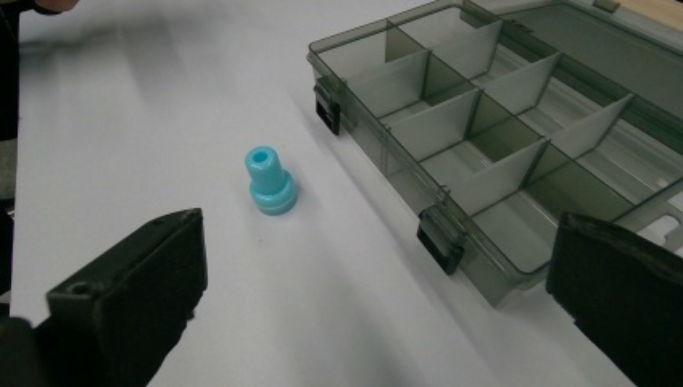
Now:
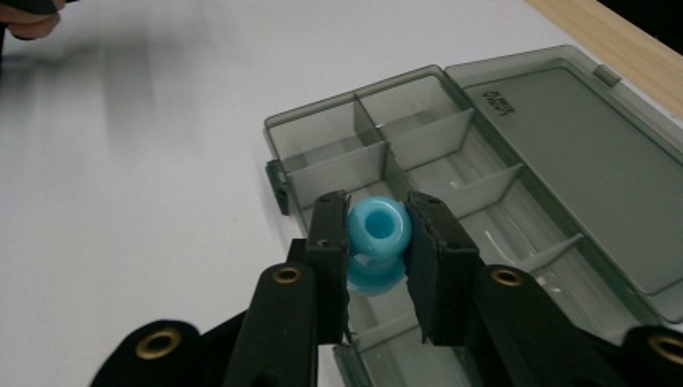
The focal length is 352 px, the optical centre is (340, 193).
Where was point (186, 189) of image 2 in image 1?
[228, 128]
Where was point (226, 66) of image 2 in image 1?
[247, 32]
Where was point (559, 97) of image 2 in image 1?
[569, 23]
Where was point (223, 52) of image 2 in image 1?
[241, 22]
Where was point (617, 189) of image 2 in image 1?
[642, 85]
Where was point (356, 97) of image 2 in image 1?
[390, 25]
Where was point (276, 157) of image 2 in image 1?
[329, 72]
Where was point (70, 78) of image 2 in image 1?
[91, 54]
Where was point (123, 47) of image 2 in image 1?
[141, 26]
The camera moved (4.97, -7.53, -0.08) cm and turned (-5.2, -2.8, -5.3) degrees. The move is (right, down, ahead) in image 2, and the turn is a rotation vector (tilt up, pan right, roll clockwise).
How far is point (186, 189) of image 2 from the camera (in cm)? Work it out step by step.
Same point in image 1: (228, 128)
Lens distortion: small
With the camera's turn undone = (228, 128) rotated by (5.2, 2.8, 5.3) degrees = (252, 86)
Parallax in y = 86 - 189 = -103 px
Pixels from centre = 86 - 193 = -107 px
Depth = (focal length * move down - pixels from centre * move ahead) / parallax = (352 * (-7.53) - (-107) * (-0.08)) / (-103) = (-2650.56 - 8.56) / (-103) = -2659.12 / (-103) = 25.8 cm
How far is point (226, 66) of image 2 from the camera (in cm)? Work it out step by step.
Same point in image 1: (247, 32)
Lens distortion: small
With the camera's turn undone = (247, 32) rotated by (5.2, 2.8, 5.3) degrees = (278, -14)
Parallax in y = -14 - 66 = -80 px
Pixels from centre = -14 - 193 = -207 px
Depth = (focal length * move down - pixels from centre * move ahead) / parallax = (352 * (-7.53) - (-207) * (-0.08)) / (-80) = (-2650.56 - 16.56) / (-80) = -2667.12 / (-80) = 33.3 cm
